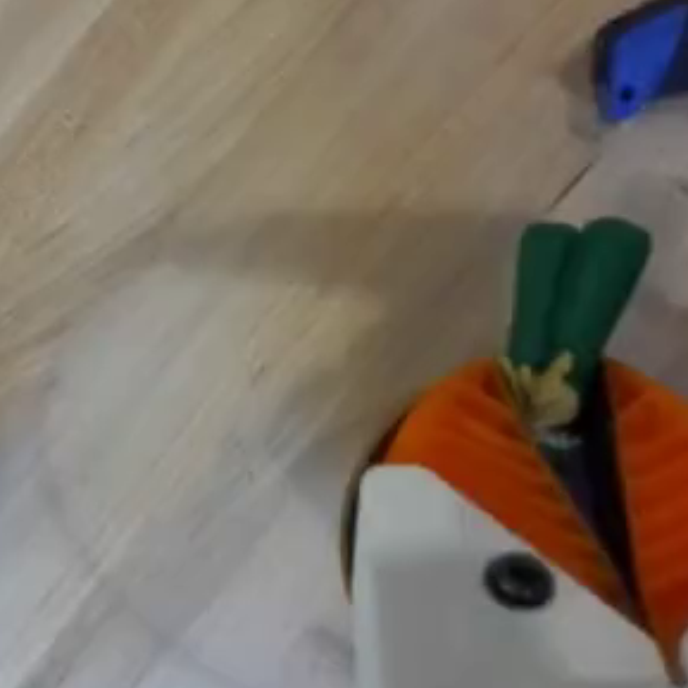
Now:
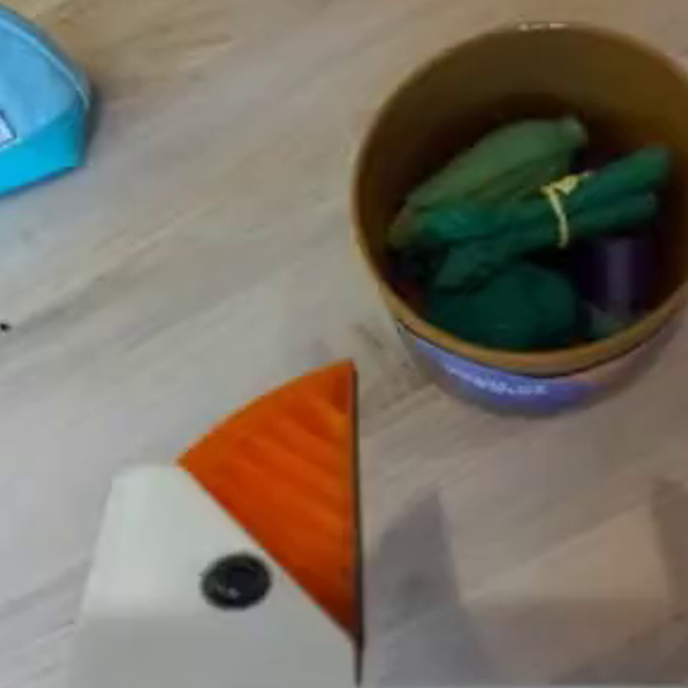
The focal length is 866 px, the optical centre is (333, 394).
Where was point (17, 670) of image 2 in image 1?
out of view
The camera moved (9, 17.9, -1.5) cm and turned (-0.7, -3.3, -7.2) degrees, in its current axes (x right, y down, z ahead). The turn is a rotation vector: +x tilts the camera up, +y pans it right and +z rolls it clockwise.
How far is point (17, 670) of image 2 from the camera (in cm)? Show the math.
Same point in image 1: out of view, so can't triangulate
Depth ≈ 45.3 cm
